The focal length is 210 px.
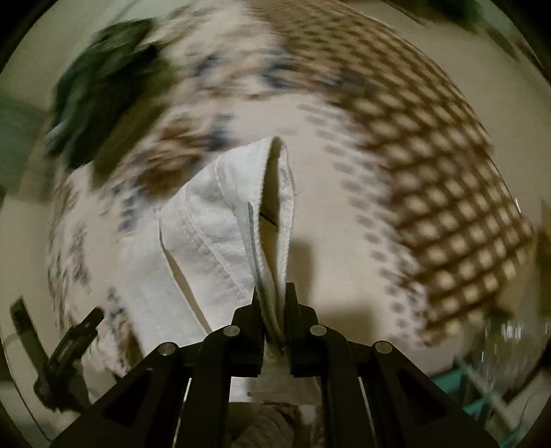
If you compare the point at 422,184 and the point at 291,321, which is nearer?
the point at 291,321

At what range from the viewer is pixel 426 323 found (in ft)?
0.597

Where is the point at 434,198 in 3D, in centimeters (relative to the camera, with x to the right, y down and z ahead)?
(18.7, -4.0, 19.4)

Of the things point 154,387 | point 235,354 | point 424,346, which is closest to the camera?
point 154,387

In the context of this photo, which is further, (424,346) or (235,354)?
(424,346)

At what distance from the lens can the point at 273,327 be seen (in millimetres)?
90

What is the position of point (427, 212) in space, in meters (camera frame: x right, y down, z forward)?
(0.176, -0.023, 0.196)

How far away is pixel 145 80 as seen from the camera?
32.7 centimetres

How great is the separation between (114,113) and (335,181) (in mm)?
504

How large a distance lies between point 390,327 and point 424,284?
62mm

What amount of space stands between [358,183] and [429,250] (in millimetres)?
115

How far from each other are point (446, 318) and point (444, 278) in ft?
0.163

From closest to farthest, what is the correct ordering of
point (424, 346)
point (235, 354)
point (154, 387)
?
point (154, 387) → point (235, 354) → point (424, 346)

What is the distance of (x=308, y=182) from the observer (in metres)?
0.249

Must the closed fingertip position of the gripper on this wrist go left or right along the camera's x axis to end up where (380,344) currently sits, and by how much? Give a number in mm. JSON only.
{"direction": "right", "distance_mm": 39}

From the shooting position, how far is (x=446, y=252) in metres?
0.183

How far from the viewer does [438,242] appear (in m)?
0.188

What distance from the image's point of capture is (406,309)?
0.193 metres

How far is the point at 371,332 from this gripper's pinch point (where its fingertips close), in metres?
0.151

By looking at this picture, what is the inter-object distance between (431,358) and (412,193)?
0.668ft

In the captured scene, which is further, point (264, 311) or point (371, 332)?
point (371, 332)

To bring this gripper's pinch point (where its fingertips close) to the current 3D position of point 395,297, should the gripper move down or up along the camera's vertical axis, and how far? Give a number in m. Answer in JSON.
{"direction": "down", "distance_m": 0.035}

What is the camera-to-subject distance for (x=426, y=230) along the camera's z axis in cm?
19.5

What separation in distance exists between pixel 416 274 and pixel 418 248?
2.9 cm

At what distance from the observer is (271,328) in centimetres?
9.0

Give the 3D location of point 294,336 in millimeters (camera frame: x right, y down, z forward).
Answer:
(8, 40, 75)

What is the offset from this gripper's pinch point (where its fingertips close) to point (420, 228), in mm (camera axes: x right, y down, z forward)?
(165, -42, 69)
